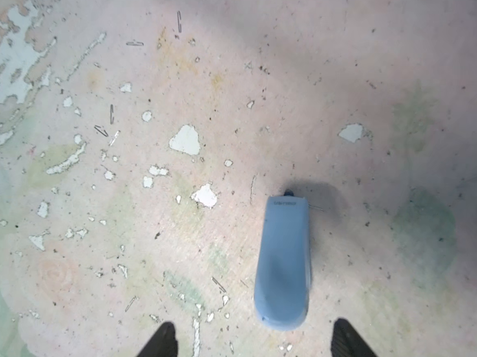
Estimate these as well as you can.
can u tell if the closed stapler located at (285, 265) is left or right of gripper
right
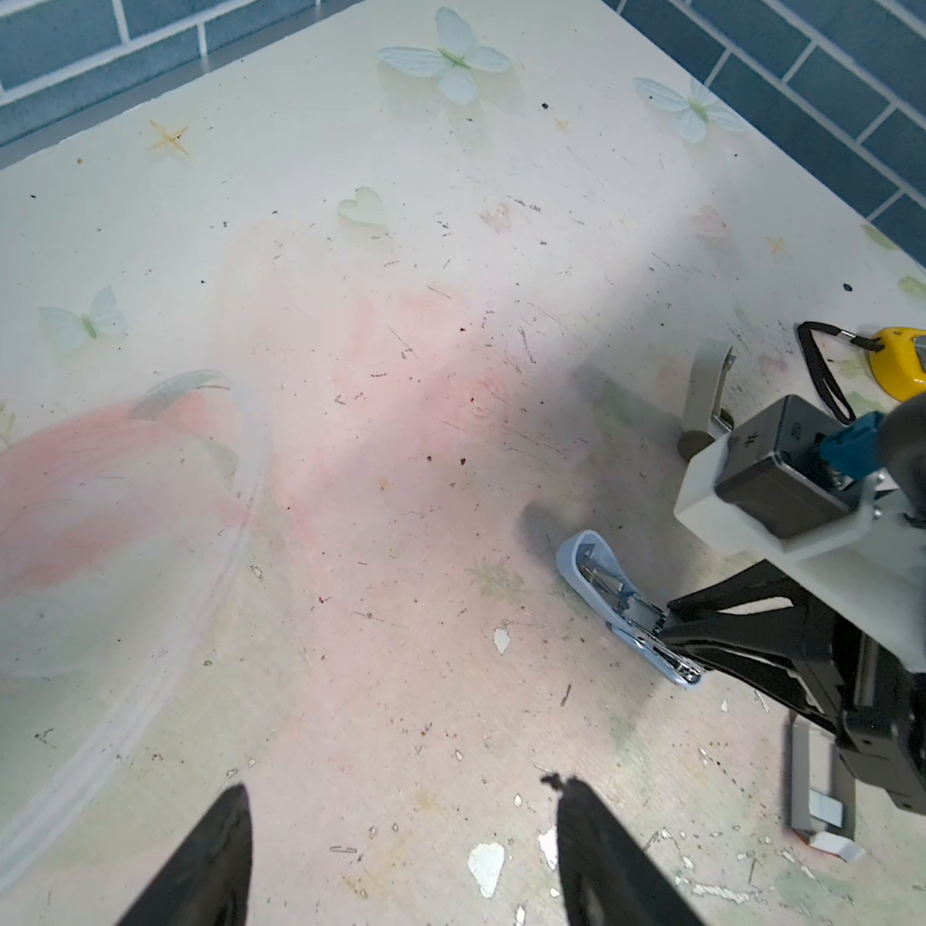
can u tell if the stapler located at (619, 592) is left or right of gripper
right
